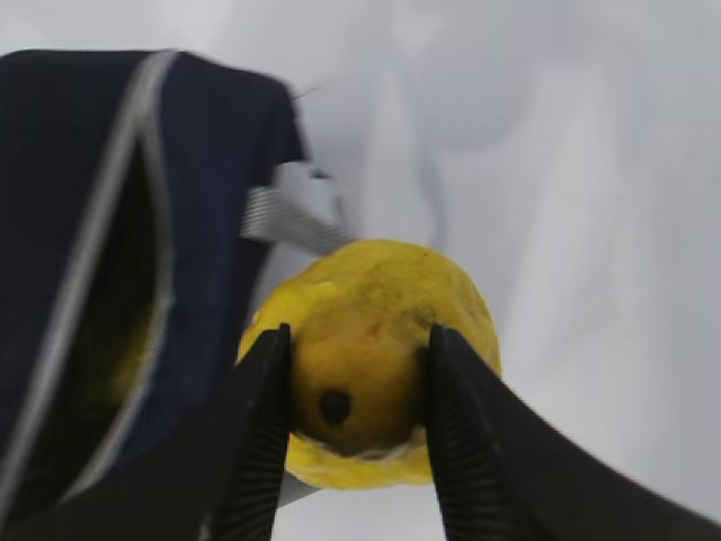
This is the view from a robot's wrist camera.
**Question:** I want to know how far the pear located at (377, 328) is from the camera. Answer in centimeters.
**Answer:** It's roughly 10.8 cm from the lens.

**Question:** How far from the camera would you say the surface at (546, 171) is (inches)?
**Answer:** I'd say 14.3 in.

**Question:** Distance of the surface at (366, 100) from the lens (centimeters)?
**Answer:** Estimated at 39.8 cm.

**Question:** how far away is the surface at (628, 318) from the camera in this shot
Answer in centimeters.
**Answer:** Estimated at 33.0 cm.

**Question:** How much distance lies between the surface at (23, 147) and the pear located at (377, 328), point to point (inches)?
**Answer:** They're about 6.7 in apart.

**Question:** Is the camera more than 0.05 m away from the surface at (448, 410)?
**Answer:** Yep

